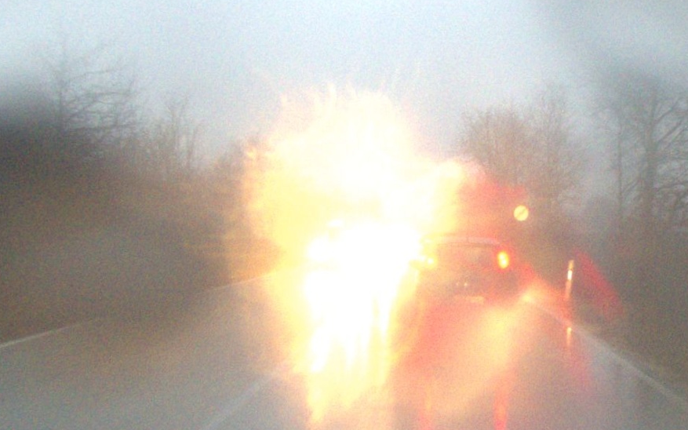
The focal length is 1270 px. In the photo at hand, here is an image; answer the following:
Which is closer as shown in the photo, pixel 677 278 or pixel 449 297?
pixel 449 297

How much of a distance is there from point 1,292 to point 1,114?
6.43m

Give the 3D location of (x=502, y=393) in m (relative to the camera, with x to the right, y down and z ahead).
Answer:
(2.39, 2.57, 18.94)

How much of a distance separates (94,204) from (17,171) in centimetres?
700

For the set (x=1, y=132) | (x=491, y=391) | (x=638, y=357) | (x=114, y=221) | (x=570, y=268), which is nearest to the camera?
(x=638, y=357)

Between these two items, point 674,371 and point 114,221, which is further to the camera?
point 114,221

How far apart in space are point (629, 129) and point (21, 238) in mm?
18618

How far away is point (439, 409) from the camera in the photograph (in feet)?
62.5

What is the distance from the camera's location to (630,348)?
17854 millimetres

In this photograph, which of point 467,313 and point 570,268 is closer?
point 467,313

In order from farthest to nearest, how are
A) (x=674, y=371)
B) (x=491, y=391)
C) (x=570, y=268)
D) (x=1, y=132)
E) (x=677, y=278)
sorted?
(x=677, y=278) > (x=1, y=132) > (x=570, y=268) > (x=491, y=391) > (x=674, y=371)

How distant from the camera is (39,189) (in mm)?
34561

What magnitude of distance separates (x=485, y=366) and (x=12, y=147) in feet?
58.5

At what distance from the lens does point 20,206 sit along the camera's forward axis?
31.8 metres

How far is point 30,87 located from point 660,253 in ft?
61.6

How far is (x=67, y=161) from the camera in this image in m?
36.8

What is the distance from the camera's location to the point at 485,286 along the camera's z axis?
62.3ft

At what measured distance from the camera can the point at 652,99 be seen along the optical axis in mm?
37761

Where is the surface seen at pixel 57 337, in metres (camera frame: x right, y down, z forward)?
(-4.02, 1.66, 18.42)

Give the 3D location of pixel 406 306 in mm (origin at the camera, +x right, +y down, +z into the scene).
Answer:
(957, 1314, 19107)

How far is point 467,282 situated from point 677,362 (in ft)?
15.0

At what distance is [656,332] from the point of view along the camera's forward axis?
19149mm

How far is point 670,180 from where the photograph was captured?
35.9 meters
